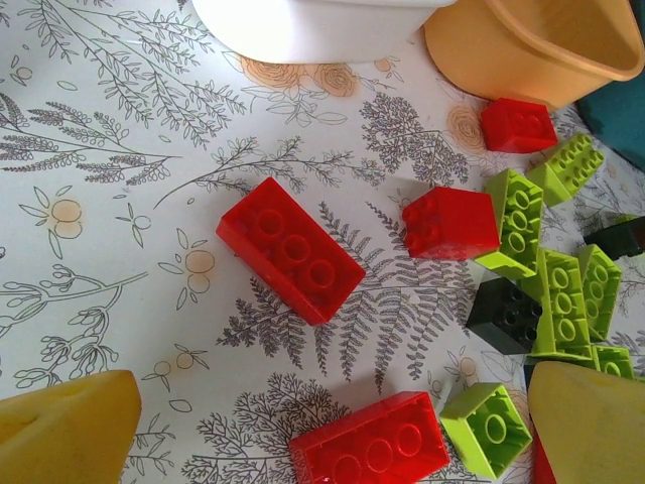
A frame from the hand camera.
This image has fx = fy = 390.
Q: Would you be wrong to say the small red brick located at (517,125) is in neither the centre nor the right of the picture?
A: yes
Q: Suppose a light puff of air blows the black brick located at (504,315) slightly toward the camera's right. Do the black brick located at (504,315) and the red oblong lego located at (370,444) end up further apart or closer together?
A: further apart
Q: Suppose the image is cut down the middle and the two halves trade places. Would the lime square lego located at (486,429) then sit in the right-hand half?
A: no
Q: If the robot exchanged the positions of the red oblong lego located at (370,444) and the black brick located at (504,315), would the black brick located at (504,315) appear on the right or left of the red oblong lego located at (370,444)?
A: left
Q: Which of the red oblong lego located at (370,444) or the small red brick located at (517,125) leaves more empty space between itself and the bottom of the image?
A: the small red brick
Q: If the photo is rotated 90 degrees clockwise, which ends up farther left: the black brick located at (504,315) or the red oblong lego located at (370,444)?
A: the red oblong lego
